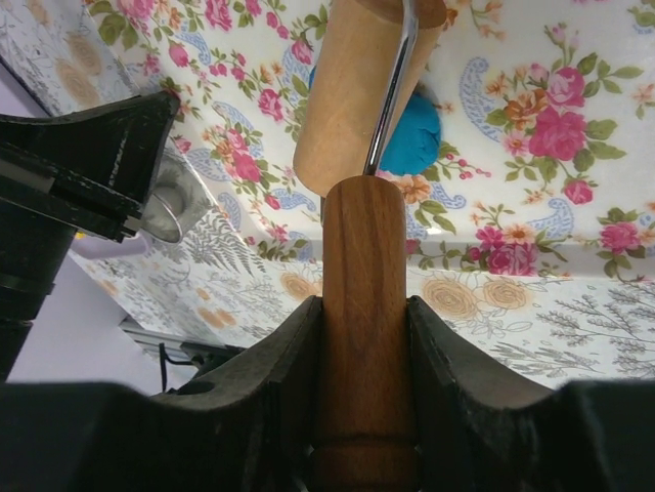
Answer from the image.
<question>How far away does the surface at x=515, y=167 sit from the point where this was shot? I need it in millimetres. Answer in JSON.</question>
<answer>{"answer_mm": 207}</answer>
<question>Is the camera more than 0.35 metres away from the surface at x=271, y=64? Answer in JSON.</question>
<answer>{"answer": false}</answer>
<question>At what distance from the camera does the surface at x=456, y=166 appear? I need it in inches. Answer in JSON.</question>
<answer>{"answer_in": 8.8}</answer>
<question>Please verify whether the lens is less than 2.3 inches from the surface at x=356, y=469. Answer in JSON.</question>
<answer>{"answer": false}</answer>
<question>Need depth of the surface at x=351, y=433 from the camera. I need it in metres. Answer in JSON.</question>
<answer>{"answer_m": 0.104}</answer>
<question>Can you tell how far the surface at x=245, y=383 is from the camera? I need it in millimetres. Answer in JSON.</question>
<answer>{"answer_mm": 78}</answer>
